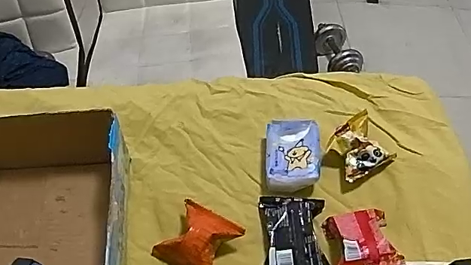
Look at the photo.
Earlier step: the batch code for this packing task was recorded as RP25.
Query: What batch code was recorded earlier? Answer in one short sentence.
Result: The recorded batch code was RP25.
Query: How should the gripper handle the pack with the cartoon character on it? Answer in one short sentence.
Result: Grip it gently by its sides so the soft pack isn't crushed.
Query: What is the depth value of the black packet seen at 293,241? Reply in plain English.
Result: It's roughly 546 mm from the lens.
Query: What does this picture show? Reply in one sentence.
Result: Several colourful packets lie on a yellow cloth beside an open cardboard box, with a dumbbell on the floor behind.
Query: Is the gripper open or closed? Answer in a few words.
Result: It looks open.
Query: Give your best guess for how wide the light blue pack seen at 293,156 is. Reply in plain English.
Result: 74 mm wide.
